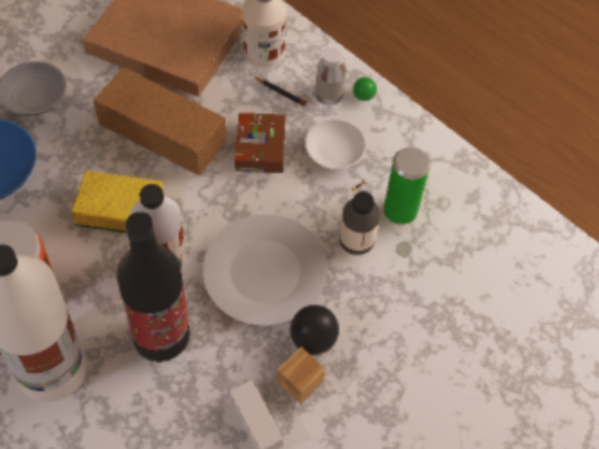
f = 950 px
Q1. How far from the camera would you say the block seen at (257, 419) is? (in cm)
A1. 124

Q2. The ball seen at (314, 329) is further than the bottle seen at (29, 325) by how much? (in cm)
A2. 18

Q3. Range to the plate seen at (264, 269)? (in cm)
A3. 138

Q4. How far is the plate seen at (264, 269) located from the block seen at (257, 419)? (in cm)
A4. 23

Q5. How far is the spot at (206, 18) from the ball seen at (314, 329)? (in cm)
A5. 59

Q6. Given the spot at (206, 18) and the spot at (356, 226), return the one farther from the camera.
A6. spot at (206, 18)

